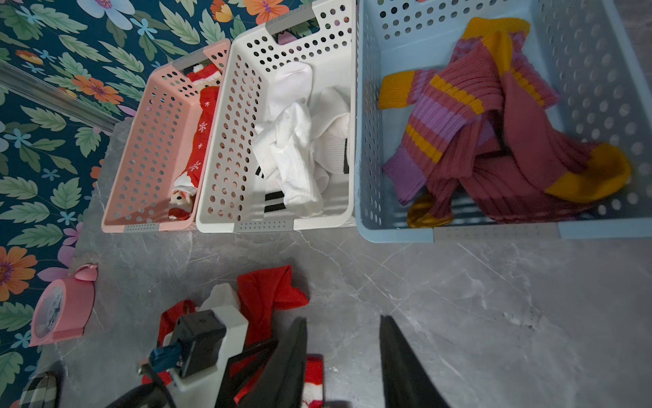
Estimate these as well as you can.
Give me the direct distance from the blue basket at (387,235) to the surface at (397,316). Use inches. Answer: ~4.3 inches
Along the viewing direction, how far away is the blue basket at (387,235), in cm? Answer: Roughly 19.7 centimeters from the viewpoint.
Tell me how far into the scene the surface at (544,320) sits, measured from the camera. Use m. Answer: It's 0.208 meters away.
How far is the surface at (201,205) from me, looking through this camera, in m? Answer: Roughly 0.294 meters.
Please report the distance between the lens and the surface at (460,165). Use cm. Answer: 20.8 centimeters from the camera.
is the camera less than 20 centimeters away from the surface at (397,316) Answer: no
